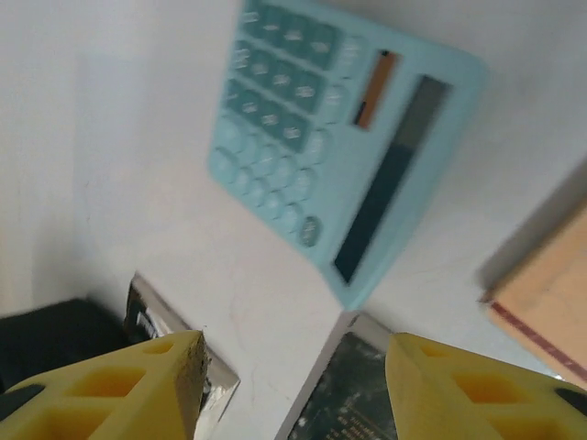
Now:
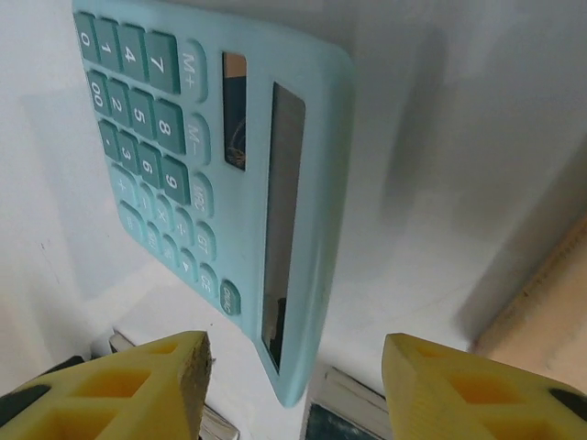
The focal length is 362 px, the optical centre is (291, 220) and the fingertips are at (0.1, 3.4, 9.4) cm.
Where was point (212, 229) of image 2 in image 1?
[315, 173]
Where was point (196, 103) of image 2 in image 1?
[343, 78]
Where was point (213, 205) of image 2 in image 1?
[326, 155]
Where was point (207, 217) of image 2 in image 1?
[315, 164]
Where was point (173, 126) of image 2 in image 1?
[314, 91]
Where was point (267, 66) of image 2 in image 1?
[422, 64]
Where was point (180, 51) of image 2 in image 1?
[343, 42]
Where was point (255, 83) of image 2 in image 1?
[406, 74]
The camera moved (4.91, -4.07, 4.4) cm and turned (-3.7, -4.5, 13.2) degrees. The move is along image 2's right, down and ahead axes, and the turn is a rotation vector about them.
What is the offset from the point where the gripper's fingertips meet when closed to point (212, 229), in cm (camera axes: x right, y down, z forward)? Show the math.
Same point in image 1: (315, 173)
Lens distortion: small
Without the rotation = (315, 173) rotated by (3.7, 4.5, -13.2) degrees = (330, 141)
Disparity in x = 330 - 212 = 118 px
Pixels from centre = 330 - 291 = 39 px
Depth = (focal length * move right - pixels from centre * move ahead) / disparity = (362 * 4.91 - 39 * 4.4) / 118 = (1777.42 - 171.6) / 118 = 1605.82 / 118 = 13.6 cm
Right of the camera = (x - centre x) * depth / focal length = (212 - 291) * 13.6 / 362 = -3.0 cm
Down from the camera = (y - centre y) * depth / focal length = (229 - 220) * 13.6 / 362 = 0.3 cm
From the fingertips = (right, down, depth) - fingertips = (-3.0, 0.3, 13.6) - (0.1, 3.4, 9.4) = (-3.1, -3.1, 4.2) cm
Between the fingers? no
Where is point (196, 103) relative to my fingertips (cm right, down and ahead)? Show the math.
Same point in image 1: (343, 78)
Lens distortion: small
Without the rotation = (343, 78) rotated by (3.7, 4.5, -13.2) degrees = (336, 37)
Disparity in x = 336 - 196 = 140 px
Pixels from centre = 336 - 291 = 45 px
Depth = (focal length * move right - pixels from centre * move ahead) / disparity = (362 * 4.91 - 45 * 4.4) / 140 = (1777.42 - 198) / 140 = 1579.42 / 140 = 11.3 cm
Right of the camera = (x - centre x) * depth / focal length = (196 - 291) * 11.3 / 362 = -3.0 cm
Down from the camera = (y - centre y) * depth / focal length = (103 - 220) * 11.3 / 362 = -3.7 cm
From the fingertips = (right, down, depth) - fingertips = (-3.0, -3.7, 11.3) - (0.1, 3.4, 9.4) = (-3.1, -7.1, 1.9) cm
Between the fingers? no
